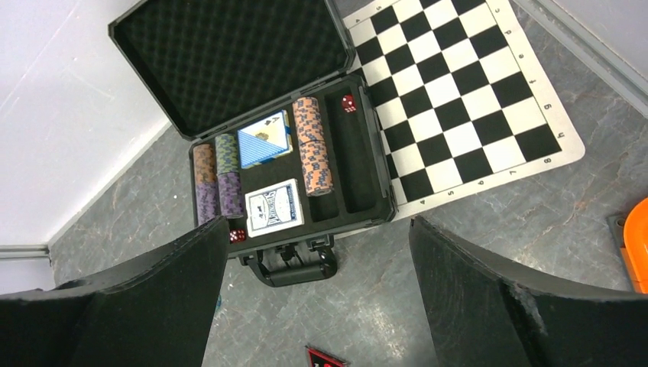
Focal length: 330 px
Tell me which of the surface at column 390, row 268 and the surface at column 583, row 255 sits nearer to the lens. Should be the surface at column 583, row 255.
What's the distance to the surface at column 608, row 118 from the camera position? About 36.0 cm from the camera.
If I drew a straight line from the surface at column 608, row 118 to the surface at column 583, row 255, how long would it be? roughly 15.4 cm
Find the real distance, not the image one, between the surface at column 564, row 50 and the surface at column 591, row 73. It comes to 4.1 cm.
The surface at column 584, row 194 is less than 24 cm from camera, true? no
Checking: how far is the surface at column 564, row 50 from my camera right now? It's roughly 38.9 cm from the lens.
